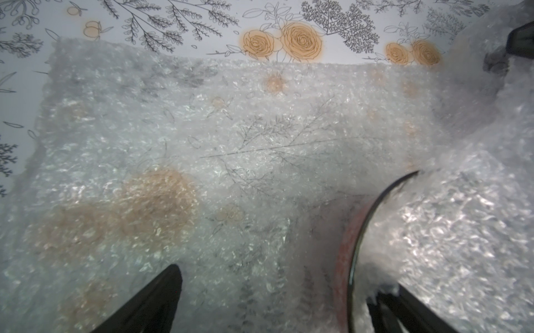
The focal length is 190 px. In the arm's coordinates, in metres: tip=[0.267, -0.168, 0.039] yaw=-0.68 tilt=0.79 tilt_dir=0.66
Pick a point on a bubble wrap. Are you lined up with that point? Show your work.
Bubble wrap: pixel (210, 165)
Going straight down, the gripper lands at: (261, 262)
Error right in the image ≈ -0.035 m
Error up in the image ≈ 0.058 m
Image right, in the arm's axes = (cos(yaw), sin(yaw)) = (cos(-0.68), sin(-0.68)) = (0.778, -0.629)
Image up, in the arm's axes = (-sin(yaw), cos(yaw)) = (0.629, 0.778)
Move = error right × image right + error up × image up = -0.035 × (0.778, -0.629) + 0.058 × (0.629, 0.778) = (0.009, 0.067) m
New position = tip + move = (0.267, -0.168) + (0.009, 0.067) = (0.276, -0.101) m
Length of the move = √(0.009² + 0.067²) = 0.068 m
Lined up (within 0.02 m)? 0.068 ≥ 0.02, so no
